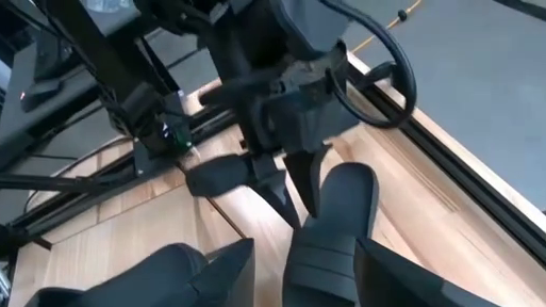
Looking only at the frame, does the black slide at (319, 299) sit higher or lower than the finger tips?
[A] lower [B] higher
[A] lower
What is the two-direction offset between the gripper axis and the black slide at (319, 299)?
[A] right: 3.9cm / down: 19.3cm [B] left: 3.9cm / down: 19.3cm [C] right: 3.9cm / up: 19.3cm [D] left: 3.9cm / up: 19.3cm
[A] right: 3.9cm / down: 19.3cm
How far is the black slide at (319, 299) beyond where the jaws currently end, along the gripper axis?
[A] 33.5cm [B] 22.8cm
[B] 22.8cm
